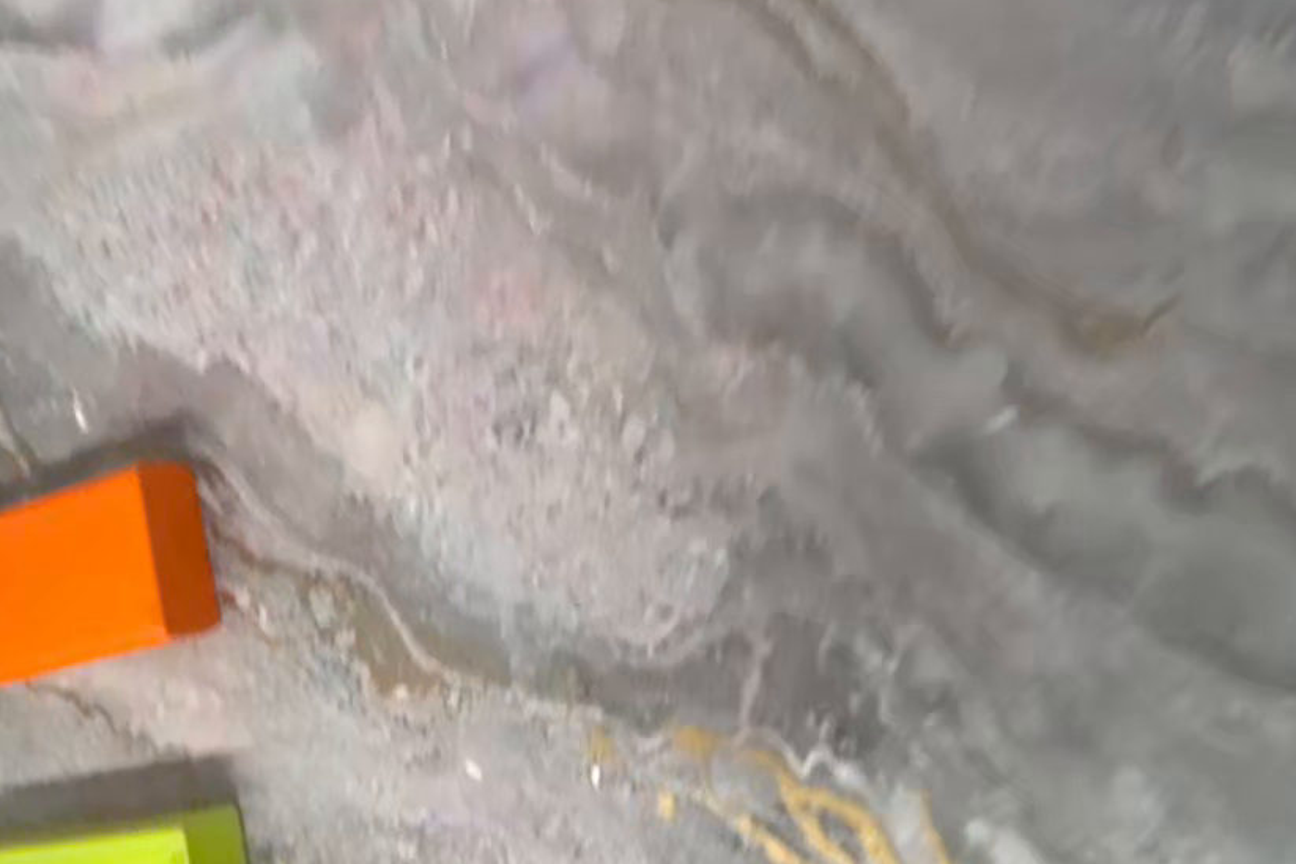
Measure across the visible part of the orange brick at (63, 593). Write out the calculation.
Physical size: about 2.8 cm
Endpoints: (38, 499), (82, 662)
Size in pixels = sqrt((82 - 38)^2 + (662 - 499)^2) = 169 px
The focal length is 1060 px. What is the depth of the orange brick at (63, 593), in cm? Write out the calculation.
Depth = focal length * physical size / size in pixels = 1060 * 2.8 / 169 = 17.6 cm
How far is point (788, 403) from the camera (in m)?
0.155
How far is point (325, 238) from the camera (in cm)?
18.5
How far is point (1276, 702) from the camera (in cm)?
13.3
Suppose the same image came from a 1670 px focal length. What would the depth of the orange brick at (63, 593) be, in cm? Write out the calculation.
Depth = focal length * physical size / size in pixels = 1670 * 2.8 / 169 = 27.7 cm
